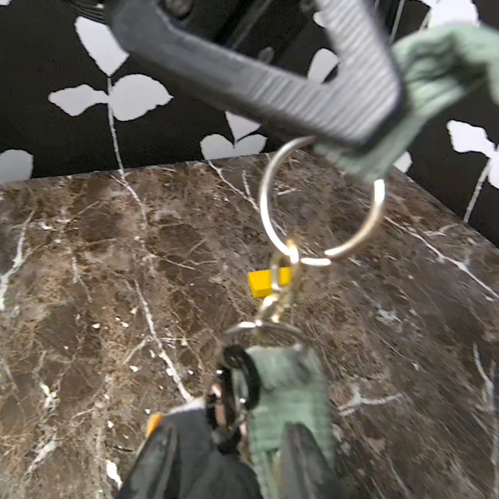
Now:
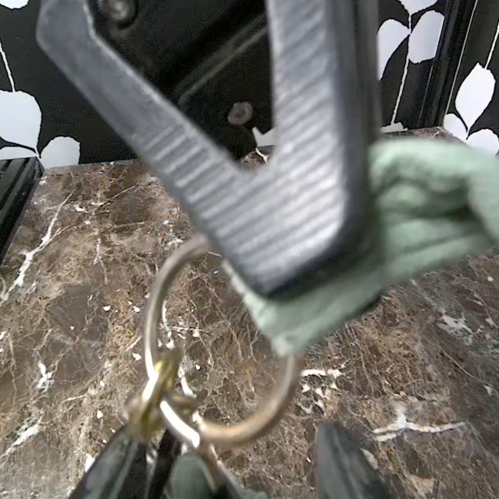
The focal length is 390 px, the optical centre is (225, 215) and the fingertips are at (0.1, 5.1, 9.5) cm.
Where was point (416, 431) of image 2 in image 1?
[368, 405]
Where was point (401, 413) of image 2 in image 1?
[356, 392]
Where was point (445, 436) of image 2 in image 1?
[389, 405]
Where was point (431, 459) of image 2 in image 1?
[381, 424]
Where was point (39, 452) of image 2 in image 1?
[61, 465]
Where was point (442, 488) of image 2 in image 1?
[390, 444]
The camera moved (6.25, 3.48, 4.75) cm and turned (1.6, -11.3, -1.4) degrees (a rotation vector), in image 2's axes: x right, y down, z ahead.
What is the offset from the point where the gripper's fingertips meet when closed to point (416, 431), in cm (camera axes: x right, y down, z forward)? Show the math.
In image 1: (368, 405)
Lens distortion: small
Corrected for the turn = (368, 405) rotated by (-1.6, 11.3, 1.4) degrees = (461, 443)
Shift in x = 461 − 416 = 45 px
Pixels from centre = 461 − 225 = 236 px
Depth = (focal length × move right − pixels from centre × move ahead) / shift = (390 × 6.25 − 236 × 4.75) / 45 = (2437.5 − 1121) / 45 = 1316.5 / 45 = 29.3 cm
Right of the camera ≈ 14.4 cm
Down from the camera ≈ 15.1 cm
From the fingertips = (right, down, depth) − fingertips = (14.4, 15.1, 29.3) − (0.1, 5.1, 9.5) = (14.3, 10.0, 19.8) cm
Between the fingers? no
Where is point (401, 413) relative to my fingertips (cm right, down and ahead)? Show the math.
In image 1: (356, 392)
Lens distortion: small
Corrected for the turn = (356, 392) rotated by (-1.6, 11.3, 1.4) degrees = (446, 427)
Shift in x = 446 − 401 = 45 px
Pixels from centre = 446 − 225 = 221 px
Depth = (focal length × move right − pixels from centre × move ahead) / shift = (390 × 6.25 − 221 × 4.75) / 45 = (2437.5 − 1049.75) / 45 = 1387.75 / 45 = 30.8 cm
Right of the camera ≈ 14.0 cm
Down from the camera ≈ 14.6 cm
From the fingertips = (right, down, depth) − fingertips = (14.0, 14.6, 30.8) − (0.1, 5.1, 9.5) = (13.9, 9.5, 21.3) cm
Between the fingers? no
